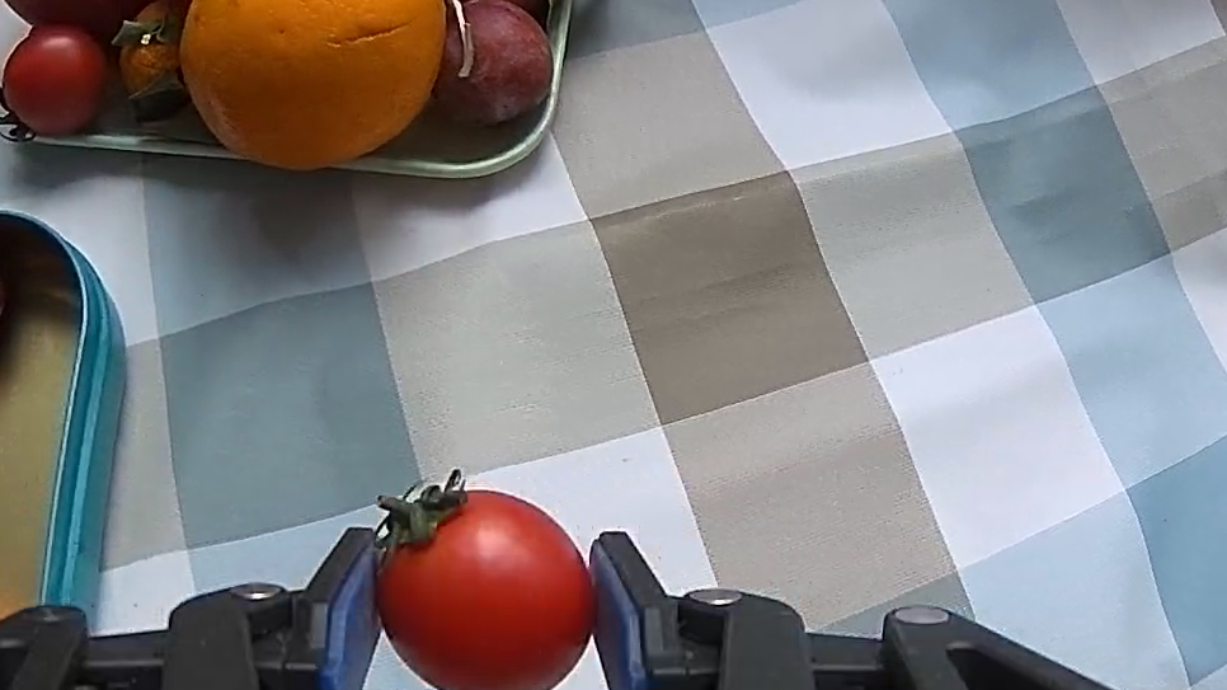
Query: How far is the pale green tray from where the picture was taken?
Result: 28 centimetres
Query: Does the red tomato measure wider than 2 centimetres across? (yes/no)
Result: Yes
Query: How far back from the lens is the red tomato?
Result: 13 centimetres
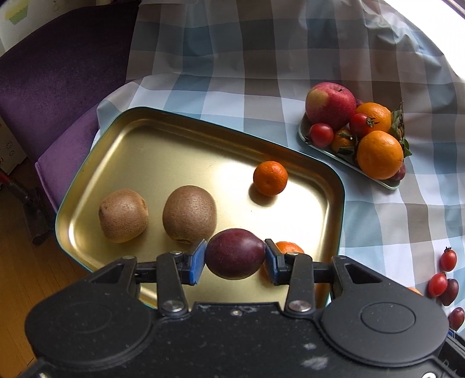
Query: How far is the red apple from where the picture was taken?
Result: 26 centimetres
Query: Does the small mandarin measure wider than 9 centimetres across? (yes/no)
Result: No
Query: How far back from the lens is the small pale green dish?
Result: 30 centimetres
